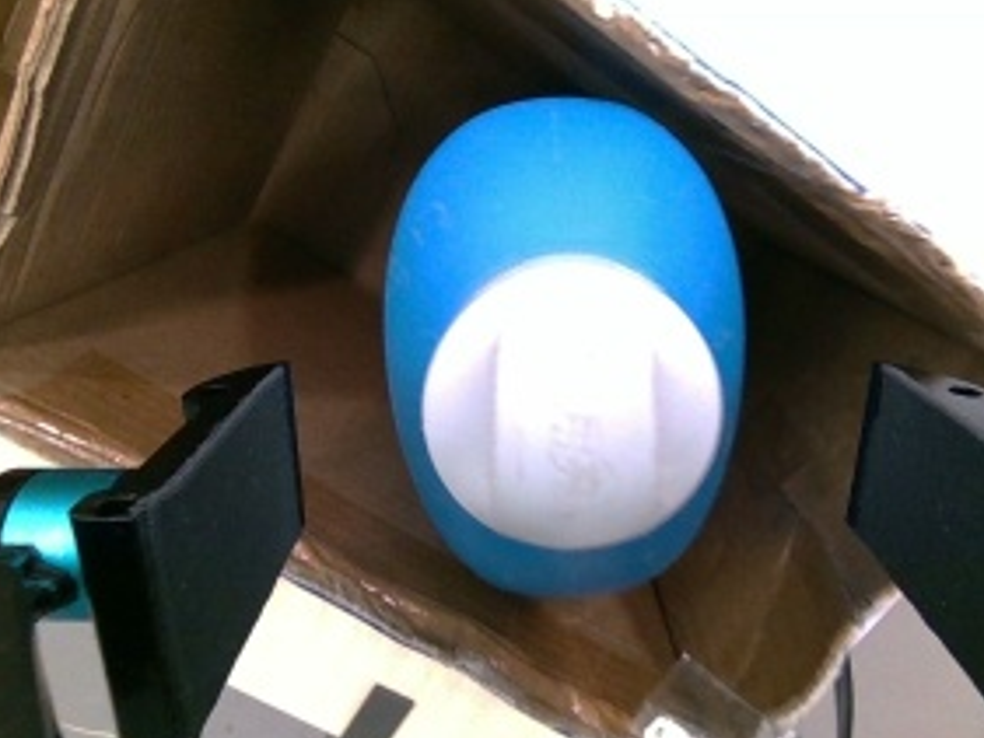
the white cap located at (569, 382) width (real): 1.2 inches
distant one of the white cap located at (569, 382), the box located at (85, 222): The box
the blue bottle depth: 2.9 inches
